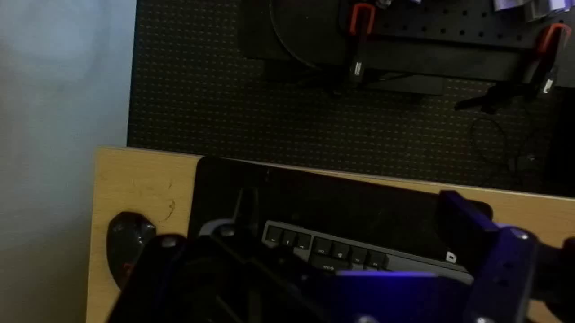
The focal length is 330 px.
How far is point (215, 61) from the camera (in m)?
1.181
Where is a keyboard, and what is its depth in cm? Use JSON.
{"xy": [334, 254], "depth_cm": 42.0}
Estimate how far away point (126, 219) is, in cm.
43.3
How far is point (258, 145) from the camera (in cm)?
120.4
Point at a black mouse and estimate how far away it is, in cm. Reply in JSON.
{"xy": [130, 228], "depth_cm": 42.5}
